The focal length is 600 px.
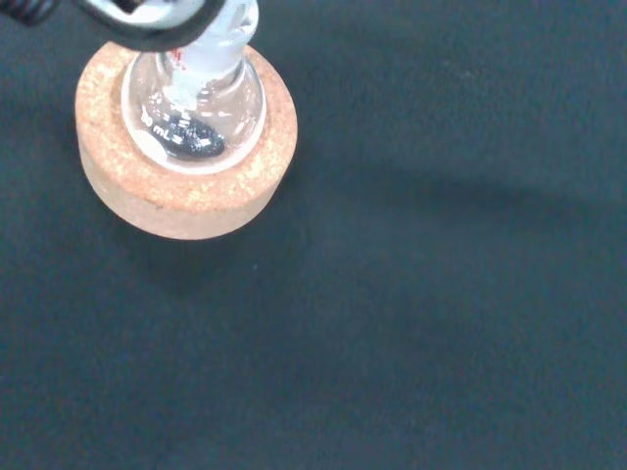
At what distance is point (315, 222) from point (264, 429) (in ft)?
0.277

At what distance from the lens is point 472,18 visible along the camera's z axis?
32.0cm

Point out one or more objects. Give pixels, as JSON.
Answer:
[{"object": "funnel", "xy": [148, 25]}]

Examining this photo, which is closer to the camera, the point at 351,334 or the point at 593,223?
the point at 351,334

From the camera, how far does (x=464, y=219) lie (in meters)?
0.272

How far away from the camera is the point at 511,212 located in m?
0.282

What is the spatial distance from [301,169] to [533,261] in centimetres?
11.5

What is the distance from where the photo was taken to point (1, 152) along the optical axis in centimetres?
22.1

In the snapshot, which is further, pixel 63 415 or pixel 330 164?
pixel 330 164

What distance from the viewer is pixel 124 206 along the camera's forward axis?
0.701ft

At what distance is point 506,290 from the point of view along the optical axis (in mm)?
265

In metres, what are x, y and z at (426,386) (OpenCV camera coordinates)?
(0.044, 0.060, 0.238)

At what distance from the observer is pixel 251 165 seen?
21.7 cm

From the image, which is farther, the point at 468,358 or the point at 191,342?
the point at 468,358

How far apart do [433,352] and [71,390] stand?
0.447 feet

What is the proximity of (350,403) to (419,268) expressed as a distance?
0.066 meters

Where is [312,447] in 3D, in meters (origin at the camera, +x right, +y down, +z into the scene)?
(-0.002, 0.076, 0.216)

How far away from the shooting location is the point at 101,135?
204mm
